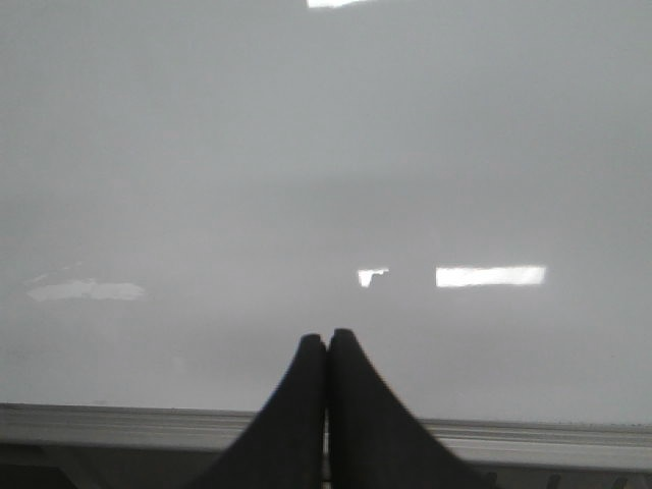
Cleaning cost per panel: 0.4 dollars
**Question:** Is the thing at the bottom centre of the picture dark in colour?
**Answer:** Yes, it is dark.

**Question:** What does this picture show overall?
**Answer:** A glossy white surface with bright light reflections and a light-coloured strip along its lower edge, with the dark fingers of a gripper in front.

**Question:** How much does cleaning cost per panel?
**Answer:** 0.4 dollars

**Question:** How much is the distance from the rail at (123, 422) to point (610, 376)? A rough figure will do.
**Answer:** 9 in

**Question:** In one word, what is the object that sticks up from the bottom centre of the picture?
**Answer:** Gripper

